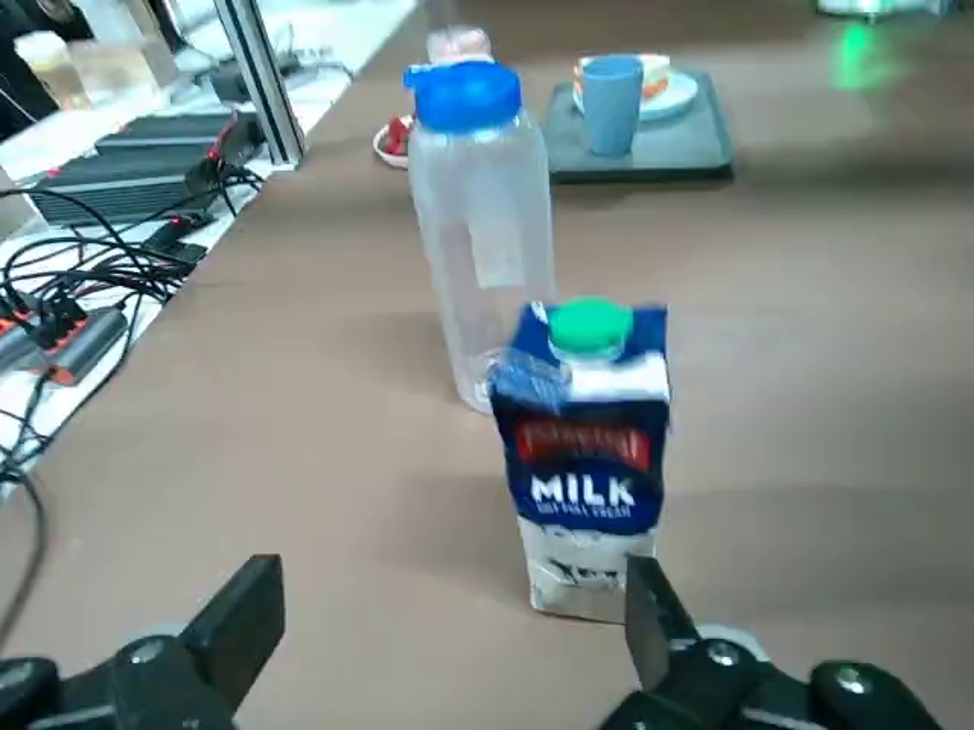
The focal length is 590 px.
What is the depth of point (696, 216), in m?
0.665
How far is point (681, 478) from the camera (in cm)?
42.2
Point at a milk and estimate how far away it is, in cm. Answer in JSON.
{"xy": [586, 470], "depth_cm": 26.2}
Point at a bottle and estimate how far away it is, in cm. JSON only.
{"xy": [483, 242], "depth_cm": 38.2}
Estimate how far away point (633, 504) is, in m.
0.272
